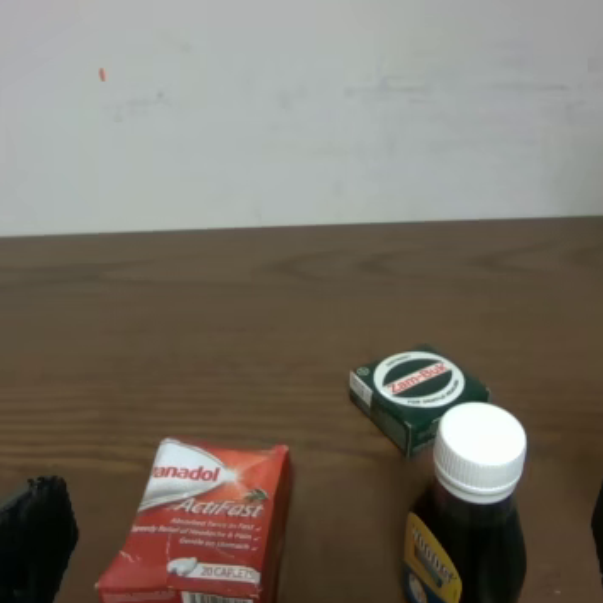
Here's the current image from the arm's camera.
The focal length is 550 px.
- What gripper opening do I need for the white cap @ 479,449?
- Looks like 29 millimetres.
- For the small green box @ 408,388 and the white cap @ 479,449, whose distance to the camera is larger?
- The small green box is the farther one.
